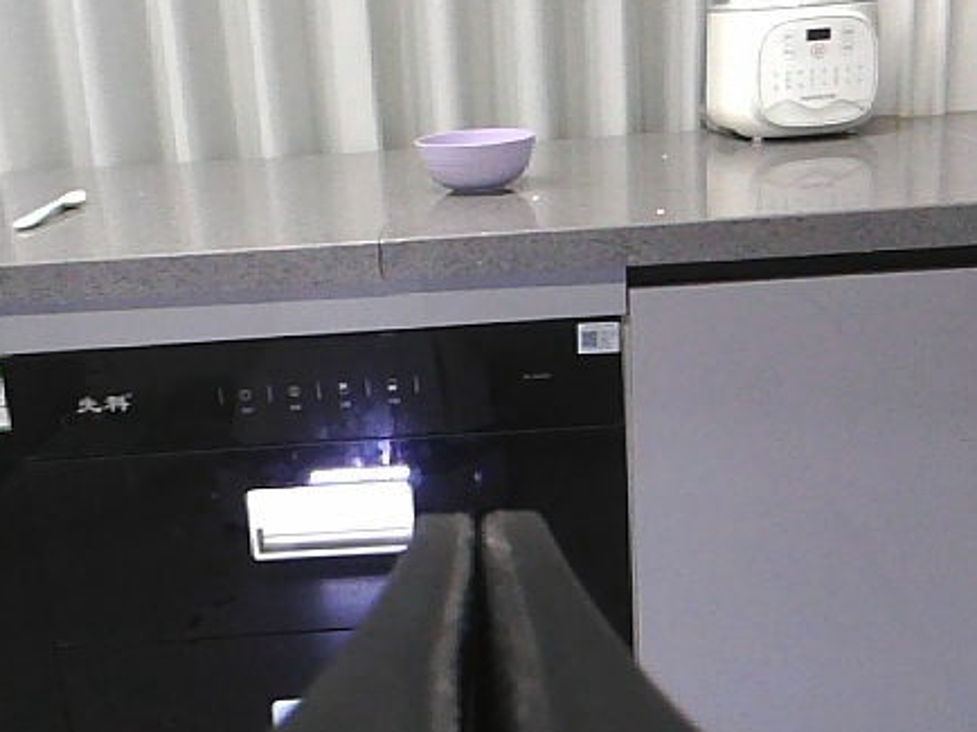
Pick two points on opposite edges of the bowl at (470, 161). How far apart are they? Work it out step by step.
Actual size ≈ 11.1 cm
Edges: (424, 161), (527, 161)
Apparent size = 527 - 424 = 103 px
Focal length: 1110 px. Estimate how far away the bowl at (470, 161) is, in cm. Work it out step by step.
Depth = focal length · actual size / apparent size = 1110 · 11.1 / 103 = 119.6 cm
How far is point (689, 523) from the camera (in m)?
1.097
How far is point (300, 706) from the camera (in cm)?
8.0
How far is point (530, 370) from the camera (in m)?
1.055
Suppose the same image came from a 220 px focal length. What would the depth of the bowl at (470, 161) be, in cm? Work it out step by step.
Depth = focal length · actual size / apparent size = 220 · 11.1 / 103 = 23.7 cm
